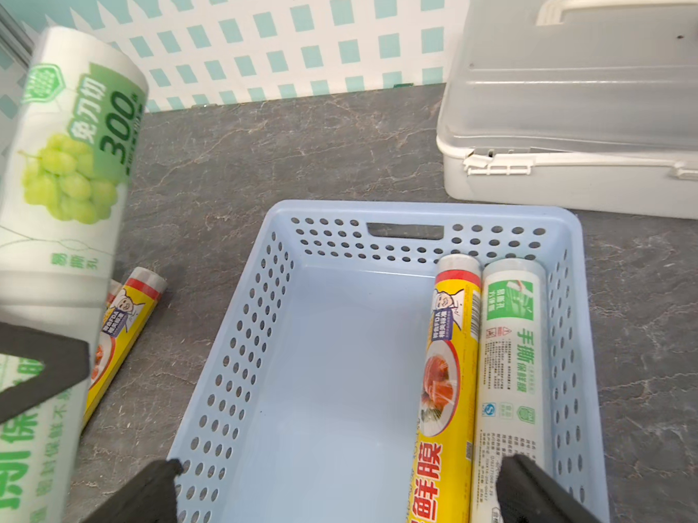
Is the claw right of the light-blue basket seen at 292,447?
Yes.
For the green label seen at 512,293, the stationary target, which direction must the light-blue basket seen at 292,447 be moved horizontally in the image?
Right.
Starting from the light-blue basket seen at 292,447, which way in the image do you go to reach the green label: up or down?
Up.
